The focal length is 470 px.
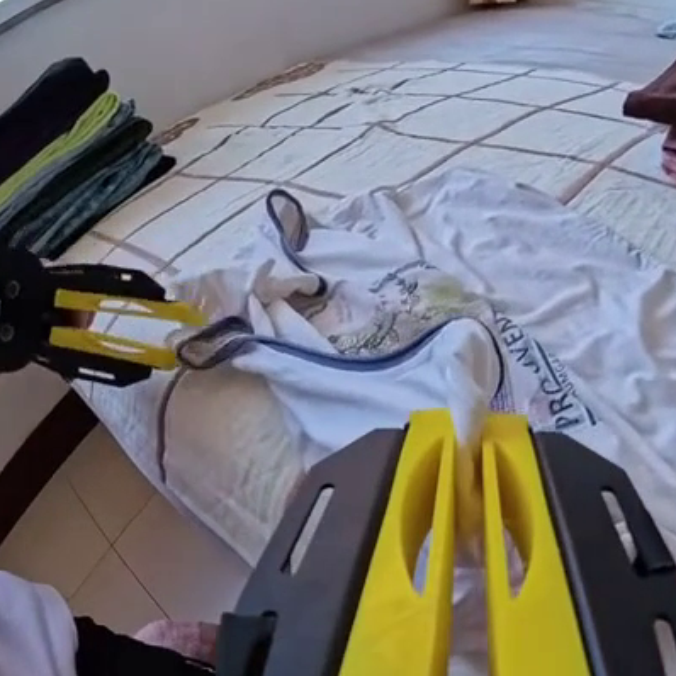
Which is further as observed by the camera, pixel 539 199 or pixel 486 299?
pixel 539 199

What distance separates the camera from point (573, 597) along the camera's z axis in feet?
0.200

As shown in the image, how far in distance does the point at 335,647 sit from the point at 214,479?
1.051ft

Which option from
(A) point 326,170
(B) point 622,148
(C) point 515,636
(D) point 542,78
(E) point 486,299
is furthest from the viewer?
(D) point 542,78

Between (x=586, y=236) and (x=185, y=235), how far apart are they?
0.496 m

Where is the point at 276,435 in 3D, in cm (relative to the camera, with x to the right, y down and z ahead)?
(-4.5, 6.6, 33.8)

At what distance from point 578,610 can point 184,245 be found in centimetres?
63.6

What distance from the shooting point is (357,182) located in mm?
605

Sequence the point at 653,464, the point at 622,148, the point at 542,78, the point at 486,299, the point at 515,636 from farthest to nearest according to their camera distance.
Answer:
the point at 542,78, the point at 622,148, the point at 486,299, the point at 653,464, the point at 515,636

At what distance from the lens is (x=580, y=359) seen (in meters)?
0.286

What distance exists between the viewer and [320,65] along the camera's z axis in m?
1.394

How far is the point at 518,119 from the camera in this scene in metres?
0.678

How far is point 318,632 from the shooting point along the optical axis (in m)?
0.065

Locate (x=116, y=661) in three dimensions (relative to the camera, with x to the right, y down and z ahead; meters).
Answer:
(-0.189, 0.226, 0.299)

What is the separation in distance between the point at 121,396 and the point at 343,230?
0.286 meters

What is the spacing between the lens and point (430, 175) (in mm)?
569

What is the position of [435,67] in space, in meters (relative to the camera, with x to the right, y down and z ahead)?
(0.186, -0.652, 1.067)

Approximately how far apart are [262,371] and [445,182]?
313mm

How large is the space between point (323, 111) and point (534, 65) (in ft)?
1.543

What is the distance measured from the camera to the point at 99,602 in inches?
40.50

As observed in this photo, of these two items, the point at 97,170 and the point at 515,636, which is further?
the point at 97,170

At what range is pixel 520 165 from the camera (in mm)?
545
